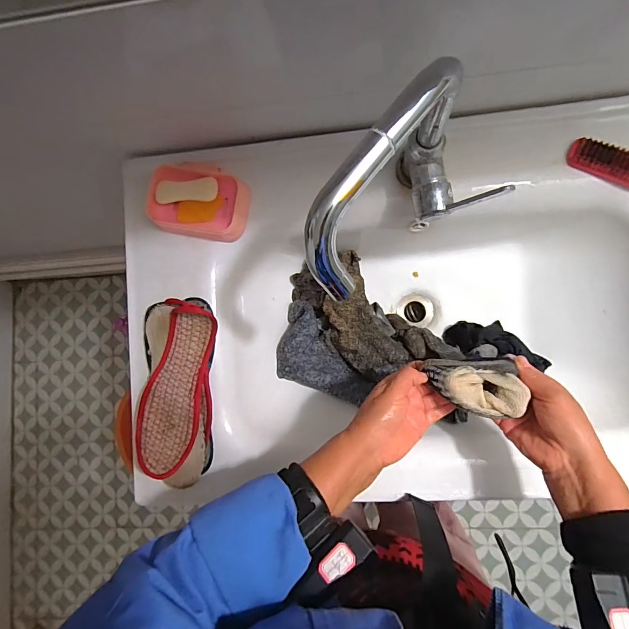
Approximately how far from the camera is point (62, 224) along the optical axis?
60.58 inches

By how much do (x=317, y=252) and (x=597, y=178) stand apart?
379mm

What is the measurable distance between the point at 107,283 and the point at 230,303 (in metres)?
0.160

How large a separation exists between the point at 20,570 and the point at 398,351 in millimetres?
1533

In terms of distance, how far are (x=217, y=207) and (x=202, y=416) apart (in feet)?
0.886

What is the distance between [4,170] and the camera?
1.328m

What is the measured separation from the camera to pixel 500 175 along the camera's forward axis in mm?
468

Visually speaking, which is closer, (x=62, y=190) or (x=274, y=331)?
(x=274, y=331)

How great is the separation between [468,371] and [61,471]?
147.5cm

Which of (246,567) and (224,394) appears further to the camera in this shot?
(224,394)

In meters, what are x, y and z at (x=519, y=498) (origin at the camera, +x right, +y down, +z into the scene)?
(0.239, 0.214, 0.421)

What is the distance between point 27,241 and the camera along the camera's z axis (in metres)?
1.421

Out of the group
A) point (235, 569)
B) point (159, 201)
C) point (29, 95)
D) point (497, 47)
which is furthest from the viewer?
point (29, 95)

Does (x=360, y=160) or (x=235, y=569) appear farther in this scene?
(x=235, y=569)

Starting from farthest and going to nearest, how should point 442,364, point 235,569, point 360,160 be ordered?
point 442,364 > point 235,569 > point 360,160

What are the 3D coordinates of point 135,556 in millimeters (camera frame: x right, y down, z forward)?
(-134, 181, 280)

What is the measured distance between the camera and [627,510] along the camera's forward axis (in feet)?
0.948

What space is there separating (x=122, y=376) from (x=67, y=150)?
1.471 metres

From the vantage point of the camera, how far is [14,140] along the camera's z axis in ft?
4.362

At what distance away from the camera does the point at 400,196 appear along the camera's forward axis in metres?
0.467

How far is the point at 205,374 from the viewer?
1.562 feet

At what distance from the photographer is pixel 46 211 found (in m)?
1.468

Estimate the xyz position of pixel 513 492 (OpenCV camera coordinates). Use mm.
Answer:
(233, 209, 424)
